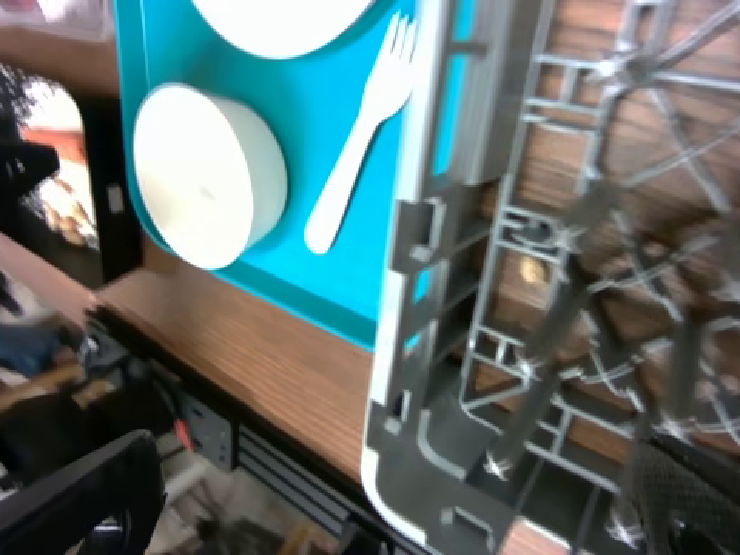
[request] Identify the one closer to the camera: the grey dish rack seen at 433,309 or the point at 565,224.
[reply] The point at 565,224
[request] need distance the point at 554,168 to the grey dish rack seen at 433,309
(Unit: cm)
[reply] Approx. 9.2cm
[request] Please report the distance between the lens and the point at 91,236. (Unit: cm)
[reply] Approx. 46.2cm
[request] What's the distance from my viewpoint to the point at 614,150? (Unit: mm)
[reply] Approx. 223mm
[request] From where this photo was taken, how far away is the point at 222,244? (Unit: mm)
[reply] Approx. 351mm
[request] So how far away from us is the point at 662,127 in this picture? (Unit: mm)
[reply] Approx. 209mm
